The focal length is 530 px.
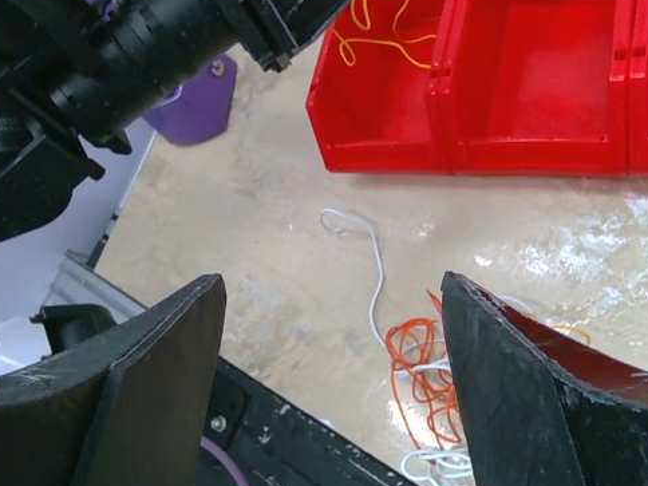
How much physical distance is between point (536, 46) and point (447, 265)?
19.6 cm

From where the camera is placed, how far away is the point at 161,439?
0.324 feet

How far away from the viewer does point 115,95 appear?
0.294 metres

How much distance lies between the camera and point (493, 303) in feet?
0.379

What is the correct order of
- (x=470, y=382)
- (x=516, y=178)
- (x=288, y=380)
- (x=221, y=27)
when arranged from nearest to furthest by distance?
(x=470, y=382) < (x=221, y=27) < (x=516, y=178) < (x=288, y=380)

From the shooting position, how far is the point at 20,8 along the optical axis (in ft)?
0.784

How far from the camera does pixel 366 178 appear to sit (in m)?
0.484

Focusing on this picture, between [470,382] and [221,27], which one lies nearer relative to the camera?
[470,382]

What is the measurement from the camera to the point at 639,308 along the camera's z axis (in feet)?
1.092

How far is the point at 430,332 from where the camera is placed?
407 mm

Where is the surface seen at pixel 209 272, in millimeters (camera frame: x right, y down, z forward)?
(-121, 31, 565)

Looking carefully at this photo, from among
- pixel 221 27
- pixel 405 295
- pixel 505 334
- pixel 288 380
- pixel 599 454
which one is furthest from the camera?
pixel 288 380

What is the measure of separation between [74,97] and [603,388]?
295mm

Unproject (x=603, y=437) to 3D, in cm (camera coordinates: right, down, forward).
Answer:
(3.2, 2.2, 6.0)

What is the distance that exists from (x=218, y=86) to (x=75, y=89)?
341 mm

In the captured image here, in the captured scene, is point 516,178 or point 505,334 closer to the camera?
point 505,334

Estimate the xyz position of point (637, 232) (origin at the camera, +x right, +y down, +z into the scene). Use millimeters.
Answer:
(210, -7, 345)

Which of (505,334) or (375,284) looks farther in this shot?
(375,284)

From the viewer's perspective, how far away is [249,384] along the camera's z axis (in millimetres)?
489

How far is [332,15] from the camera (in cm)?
32.7

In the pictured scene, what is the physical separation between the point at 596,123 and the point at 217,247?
0.379m

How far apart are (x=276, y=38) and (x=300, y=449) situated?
320mm

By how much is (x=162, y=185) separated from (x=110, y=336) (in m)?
0.589
